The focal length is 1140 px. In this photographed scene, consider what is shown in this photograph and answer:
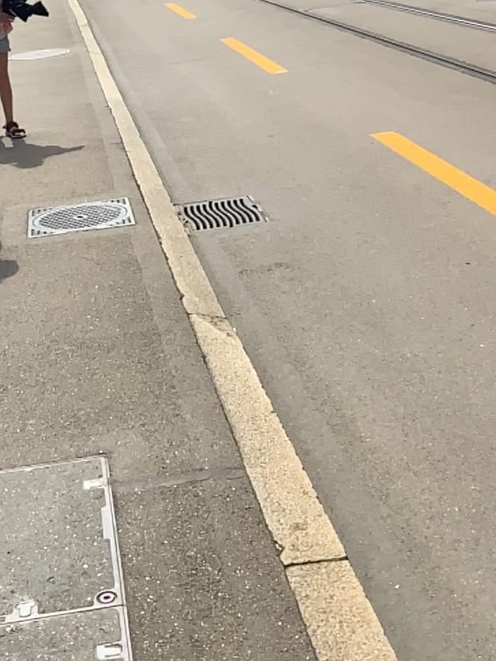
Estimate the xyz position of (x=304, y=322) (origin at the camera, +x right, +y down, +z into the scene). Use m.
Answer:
(0.20, -0.03, 4.12)

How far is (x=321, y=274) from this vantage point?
179 inches

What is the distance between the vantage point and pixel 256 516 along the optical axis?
9.24ft

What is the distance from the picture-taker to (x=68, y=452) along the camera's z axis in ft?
10.5

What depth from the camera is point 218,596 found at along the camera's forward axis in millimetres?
2524

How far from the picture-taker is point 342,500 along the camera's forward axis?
301cm

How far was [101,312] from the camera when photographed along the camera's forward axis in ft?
13.8

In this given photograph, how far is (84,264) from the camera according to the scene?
15.5ft

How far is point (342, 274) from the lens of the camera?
4.55 meters

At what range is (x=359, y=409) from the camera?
11.5 ft
